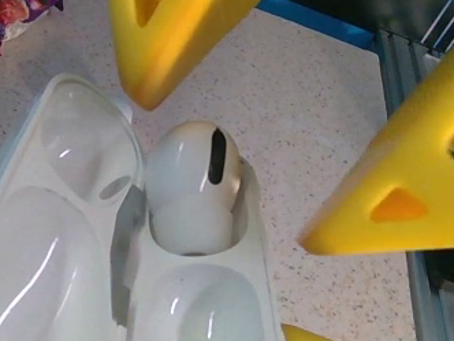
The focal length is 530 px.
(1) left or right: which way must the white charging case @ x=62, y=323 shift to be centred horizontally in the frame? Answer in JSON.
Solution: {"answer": "right"}
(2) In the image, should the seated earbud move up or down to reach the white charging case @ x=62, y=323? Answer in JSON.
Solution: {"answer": "down"}
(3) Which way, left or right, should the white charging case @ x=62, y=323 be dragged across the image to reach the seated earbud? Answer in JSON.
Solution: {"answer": "right"}
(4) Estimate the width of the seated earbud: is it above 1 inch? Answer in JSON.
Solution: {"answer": false}
